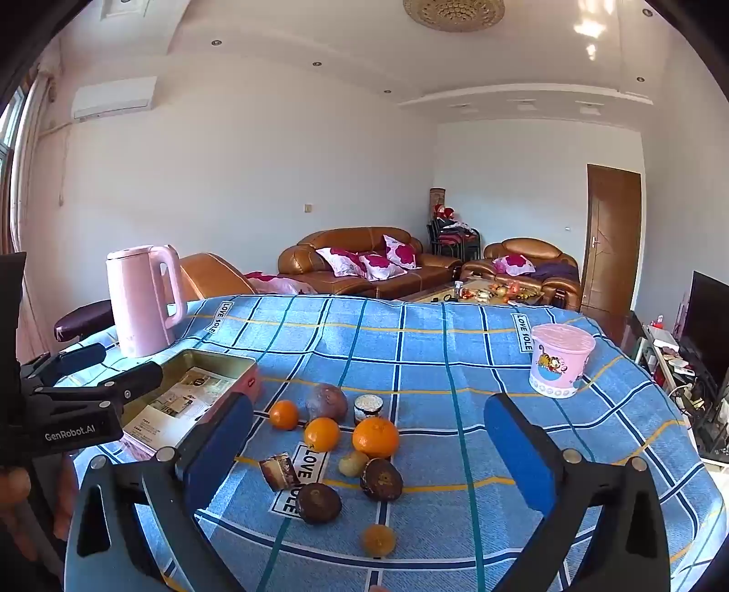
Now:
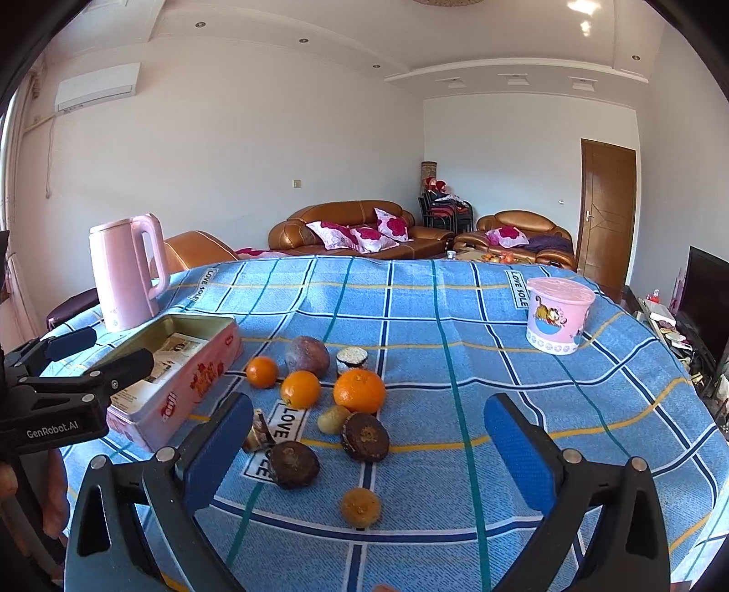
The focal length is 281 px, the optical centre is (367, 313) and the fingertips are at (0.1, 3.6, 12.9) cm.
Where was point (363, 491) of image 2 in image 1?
[380, 527]
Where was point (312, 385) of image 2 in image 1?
[332, 431]
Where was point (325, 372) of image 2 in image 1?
[343, 417]
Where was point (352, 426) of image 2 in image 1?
[371, 471]
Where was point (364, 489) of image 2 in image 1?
[380, 525]
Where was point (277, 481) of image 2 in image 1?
[304, 517]
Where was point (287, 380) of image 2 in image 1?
[310, 426]
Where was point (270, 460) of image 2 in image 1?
[298, 499]
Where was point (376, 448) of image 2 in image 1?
[392, 490]
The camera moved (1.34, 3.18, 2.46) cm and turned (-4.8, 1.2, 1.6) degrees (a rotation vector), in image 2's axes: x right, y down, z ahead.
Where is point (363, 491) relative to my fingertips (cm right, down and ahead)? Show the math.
Same point in image 1: (380, 527)
Lens distortion: too large to triangulate
Depth by eye ≈ 15.3 cm
Right of the camera ≈ -0.3 cm
Down from the camera ≈ 11.4 cm
From the fingertips = (right, down, depth) − fingertips = (-0.3, 11.4, 15.3) − (0.1, 3.6, 12.9) = (-0.4, 7.8, 2.4) cm
Is that point where the fingertips would close? no
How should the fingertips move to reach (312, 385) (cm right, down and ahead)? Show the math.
Same point in image 1: (332, 431)
Lens distortion: too large to triangulate
Depth by eye ≈ 24.7 cm
Right of the camera ≈ -5.1 cm
Down from the camera ≈ 6.6 cm
From the fingertips = (right, down, depth) − fingertips = (-5.1, 6.6, 24.7) − (0.1, 3.6, 12.9) = (-5.2, 3.0, 11.8) cm
Is that point where the fingertips would close? no
